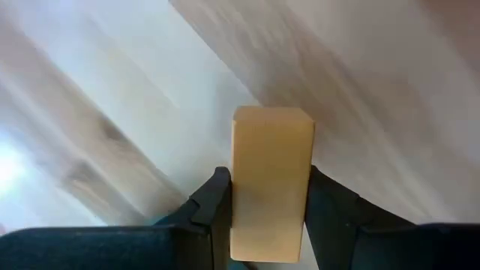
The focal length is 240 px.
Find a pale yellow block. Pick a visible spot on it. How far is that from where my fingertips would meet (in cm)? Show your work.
Where the fingertips would meet: pixel (264, 180), depth ≈ 11.0 cm
Pale yellow block: pixel (274, 130), depth ≈ 8.4 cm
Ahead = object depth − fingertip depth = 8.4 − 11.0 = -2.6 cm
Right of the fingertips ≈ 0.1 cm
Down from the fingertips ≈ -2.1 cm
Straight-line distance = √(ahead² + right² + down²) = √((-2.6)² + 0.1² + (-2.1)²) = 3.3 cm
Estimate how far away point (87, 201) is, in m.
0.198
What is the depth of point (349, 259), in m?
0.064
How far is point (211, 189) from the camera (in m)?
0.081
